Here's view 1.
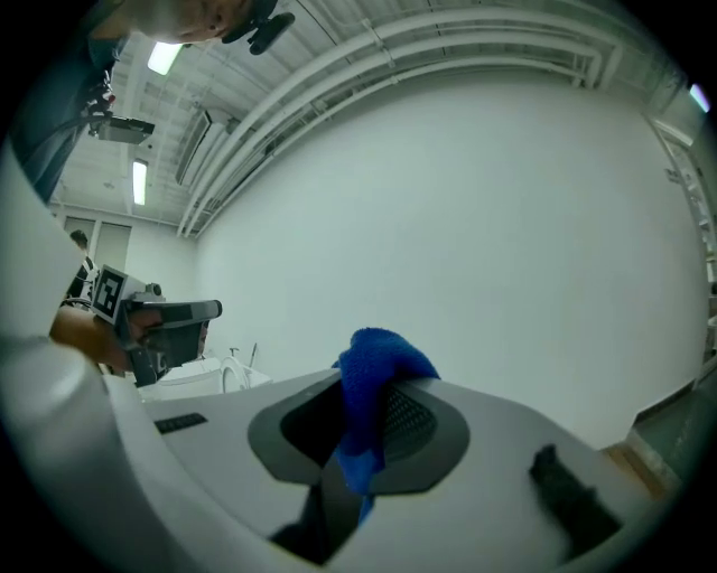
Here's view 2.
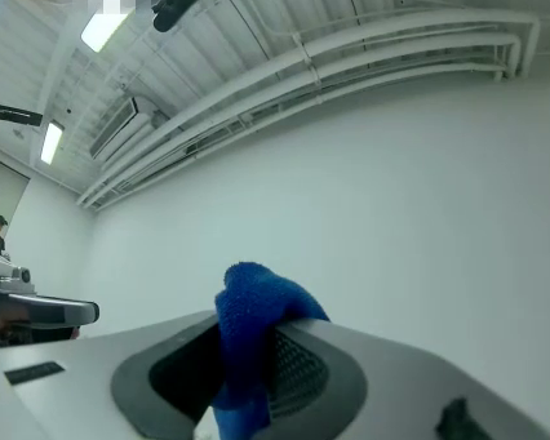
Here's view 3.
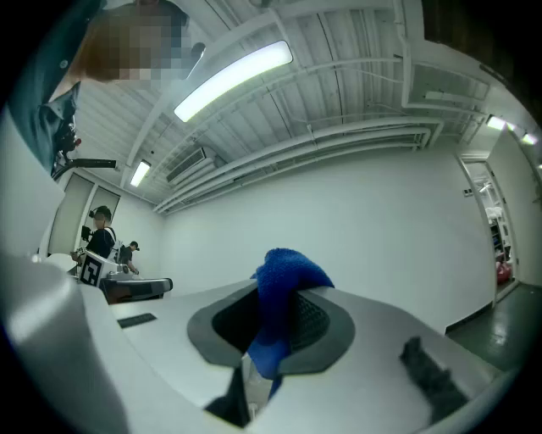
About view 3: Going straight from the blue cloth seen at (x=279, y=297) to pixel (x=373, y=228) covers 1463 mm.
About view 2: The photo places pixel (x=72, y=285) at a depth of 2316 mm.
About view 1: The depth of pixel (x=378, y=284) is 835 mm.
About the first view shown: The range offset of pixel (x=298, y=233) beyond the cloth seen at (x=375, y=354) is 1058 mm.
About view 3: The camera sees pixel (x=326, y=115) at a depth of 1278 mm.
